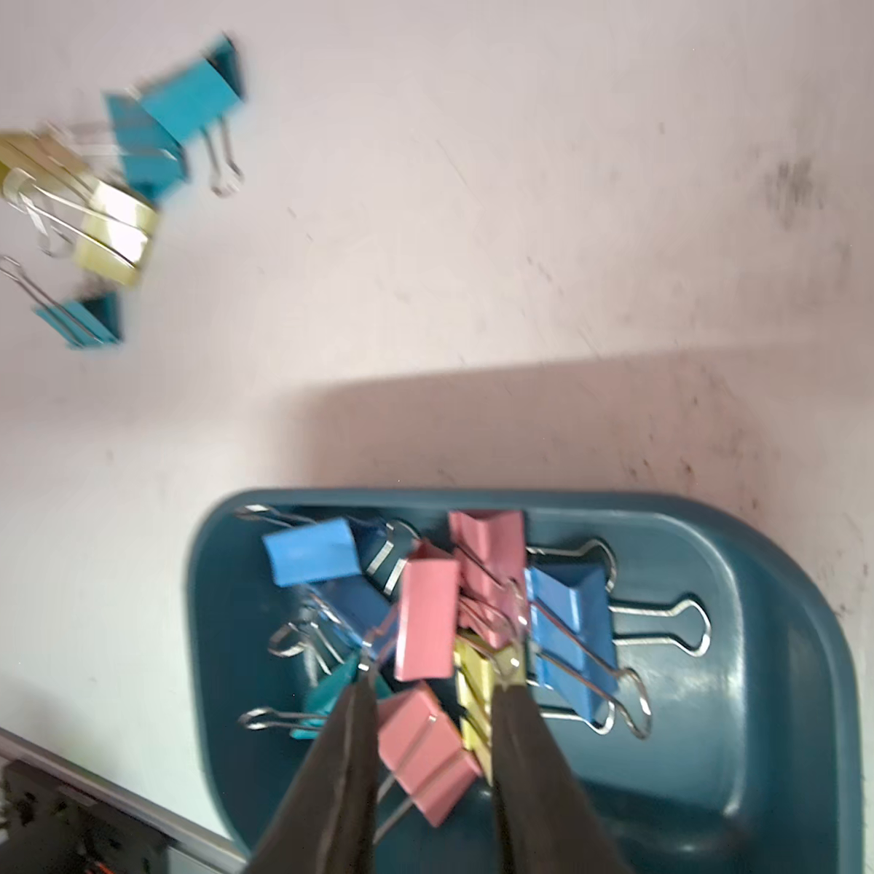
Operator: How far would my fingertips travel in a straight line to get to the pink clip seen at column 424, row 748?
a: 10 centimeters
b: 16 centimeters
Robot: b: 16 centimeters
